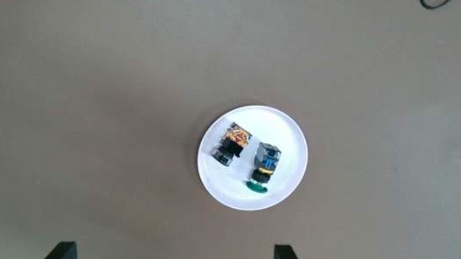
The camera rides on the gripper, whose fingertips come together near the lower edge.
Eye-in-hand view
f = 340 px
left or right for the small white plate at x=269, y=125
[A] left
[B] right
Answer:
B
